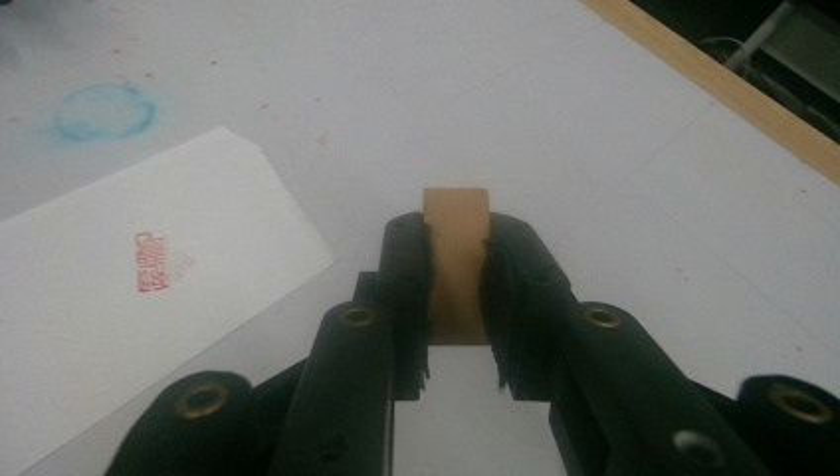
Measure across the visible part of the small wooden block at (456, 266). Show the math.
Actual size ≈ 3.7 cm
Edge pixels: (456, 189), (456, 344)
Size in pixels = 344 - 189 = 155 px
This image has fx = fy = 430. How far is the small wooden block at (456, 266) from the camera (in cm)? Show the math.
Depth = focal length × actual size / size in pixels = 430 × 3.7 / 155 = 10.3 cm
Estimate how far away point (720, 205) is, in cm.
29.5
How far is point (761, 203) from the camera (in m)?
0.304
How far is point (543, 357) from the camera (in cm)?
7.8
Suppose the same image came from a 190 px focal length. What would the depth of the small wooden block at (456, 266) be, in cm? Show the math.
Depth = focal length × actual size / size in pixels = 190 × 3.7 / 155 = 4.5 cm
